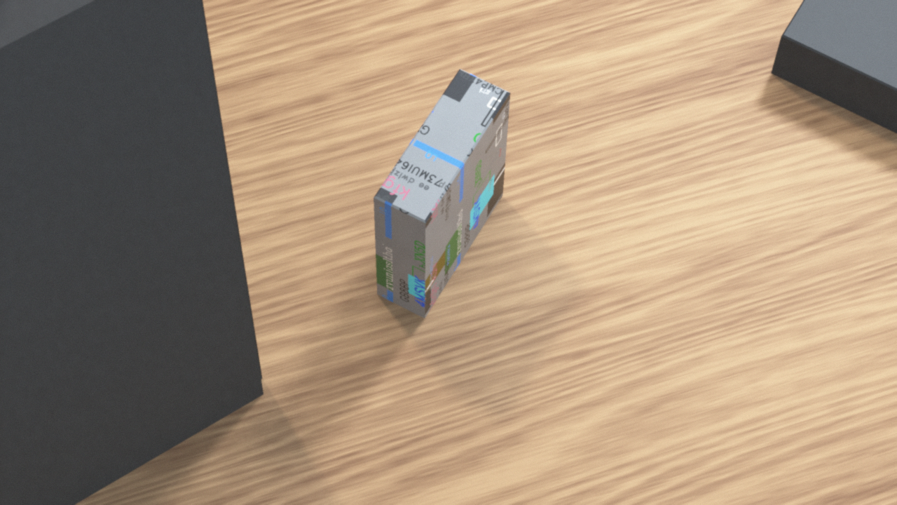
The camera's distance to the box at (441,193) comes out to 832 millimeters.
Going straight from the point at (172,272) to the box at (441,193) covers 132 millimeters.
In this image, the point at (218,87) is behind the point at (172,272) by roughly 209 millimeters.
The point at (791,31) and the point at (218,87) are 270 millimeters apart.
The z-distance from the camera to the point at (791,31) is 940 millimeters.
